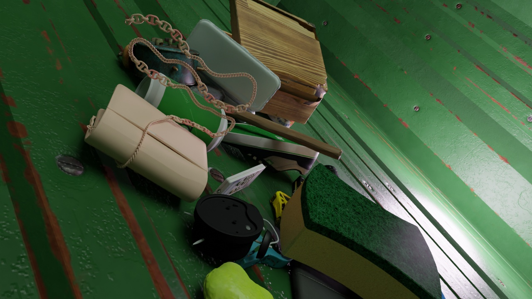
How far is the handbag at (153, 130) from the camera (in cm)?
48.2
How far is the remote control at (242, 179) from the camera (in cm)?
61.5
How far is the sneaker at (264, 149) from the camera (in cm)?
77.2
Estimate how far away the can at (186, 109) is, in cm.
60.6
